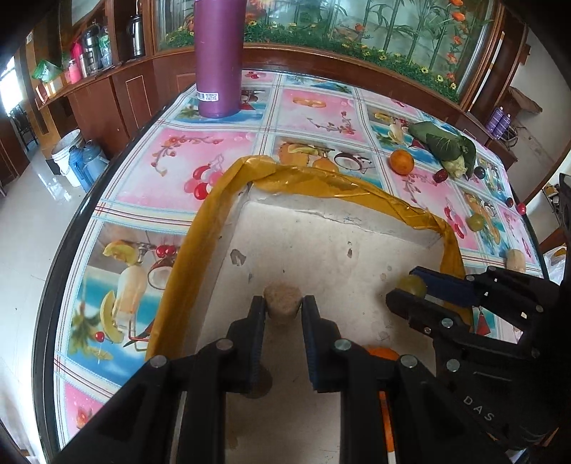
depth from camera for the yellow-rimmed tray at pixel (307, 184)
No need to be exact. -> About 15 cm from the camera.
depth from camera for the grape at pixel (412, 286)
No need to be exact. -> About 13 cm from the camera.
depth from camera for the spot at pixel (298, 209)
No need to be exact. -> About 17 cm from the camera.
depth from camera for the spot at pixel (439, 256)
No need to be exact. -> About 16 cm from the camera.
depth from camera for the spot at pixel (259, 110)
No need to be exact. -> About 27 cm from the camera.
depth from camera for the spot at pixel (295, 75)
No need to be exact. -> About 33 cm from the camera.
